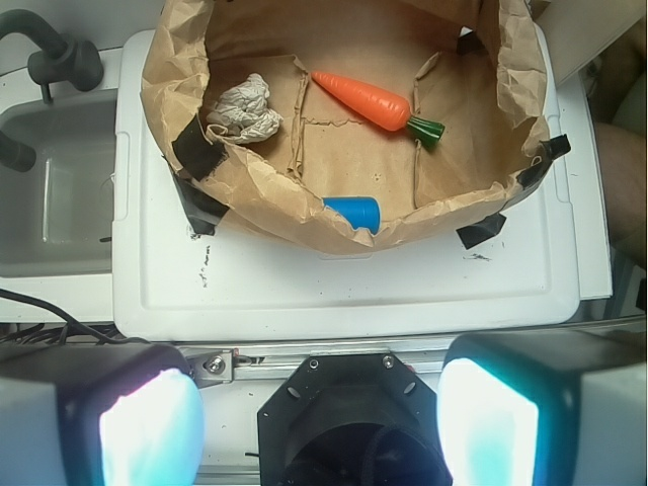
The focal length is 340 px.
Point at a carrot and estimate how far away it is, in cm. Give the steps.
Location: (369, 100)
Edge pixels: (313, 73), (439, 136)
Span in pixels = √((439 − 313)² + (136 − 73)²) = 141 px
Actual span ≈ 12.4 cm
Depth = focal length × actual span / span in pixels = 340 × 12.4 / 141 = 29.9 cm
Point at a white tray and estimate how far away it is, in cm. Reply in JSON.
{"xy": [355, 288], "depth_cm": 28.2}
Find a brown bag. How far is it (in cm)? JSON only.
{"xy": [304, 218], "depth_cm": 16.8}
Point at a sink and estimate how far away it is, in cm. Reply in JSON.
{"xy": [61, 203], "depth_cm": 33.0}
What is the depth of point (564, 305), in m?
0.278
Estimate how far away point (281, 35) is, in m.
0.292
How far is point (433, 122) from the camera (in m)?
0.270
